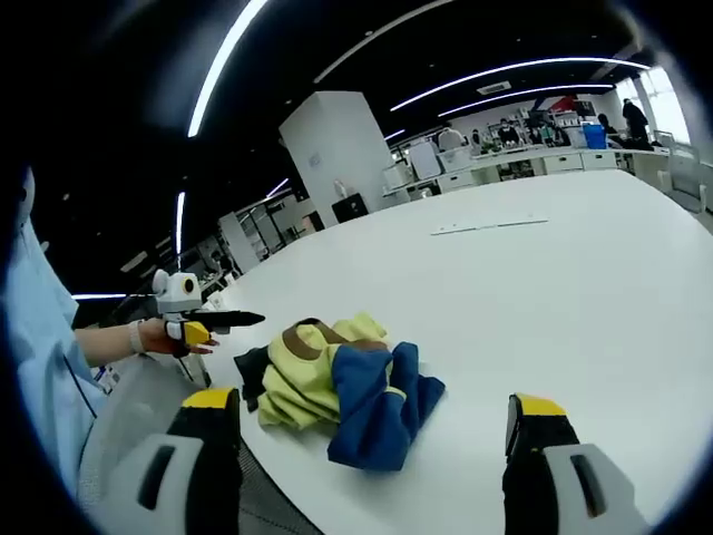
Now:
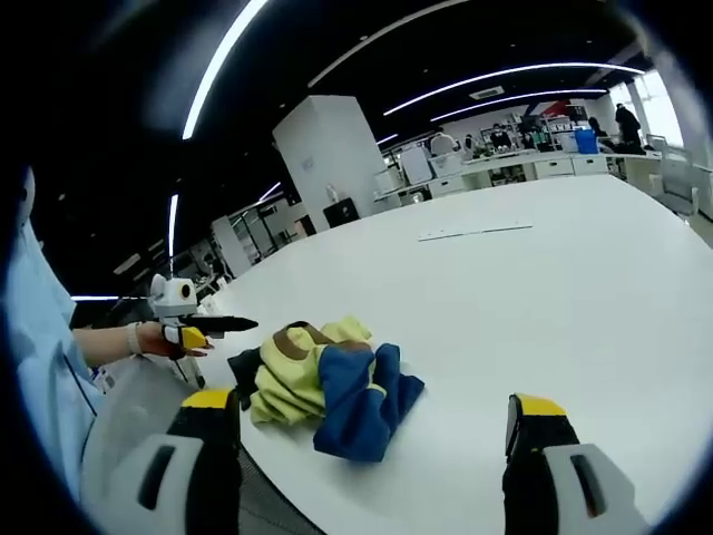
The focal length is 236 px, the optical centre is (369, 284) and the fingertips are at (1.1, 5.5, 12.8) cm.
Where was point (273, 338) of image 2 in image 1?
[282, 336]
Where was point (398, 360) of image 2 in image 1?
[416, 360]
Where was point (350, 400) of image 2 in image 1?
[369, 405]
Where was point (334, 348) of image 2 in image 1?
[348, 347]
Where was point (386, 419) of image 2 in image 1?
[406, 425]
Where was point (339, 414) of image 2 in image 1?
[356, 420]
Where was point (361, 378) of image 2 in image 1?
[379, 380]
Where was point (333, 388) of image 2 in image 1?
[349, 391]
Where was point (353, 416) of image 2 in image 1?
[372, 422]
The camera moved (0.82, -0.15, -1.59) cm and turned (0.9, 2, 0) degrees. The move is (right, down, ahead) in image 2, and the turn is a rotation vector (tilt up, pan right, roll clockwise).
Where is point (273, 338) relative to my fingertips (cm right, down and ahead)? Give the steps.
In image 1: (282, 336)
Lens distortion: small
Corrected for the turn = (282, 336) rotated by (-0.9, -2, 0) degrees = (272, 341)
Shift in y = 341 - 338 = 3 px, too small to triangulate
Depth by eye ≈ 27.2 cm
Right of the camera ≈ -11.9 cm
Down from the camera ≈ 6.7 cm
From the fingertips = (right, down, depth) - fingertips = (-11.9, 6.7, 27.2) - (1.1, 5.5, 12.8) = (-13.0, 1.2, 14.4) cm
Between the fingers? no
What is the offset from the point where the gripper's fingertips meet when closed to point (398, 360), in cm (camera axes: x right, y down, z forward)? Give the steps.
In image 1: (416, 360)
Lens distortion: too large to triangulate
Depth by eye ≈ 23.3 cm
Right of the camera ≈ 3.0 cm
Down from the camera ≈ 7.9 cm
From the fingertips = (right, down, depth) - fingertips = (3.0, 7.9, 23.3) - (1.1, 5.5, 12.8) = (1.9, 2.4, 10.5) cm
Between the fingers? no
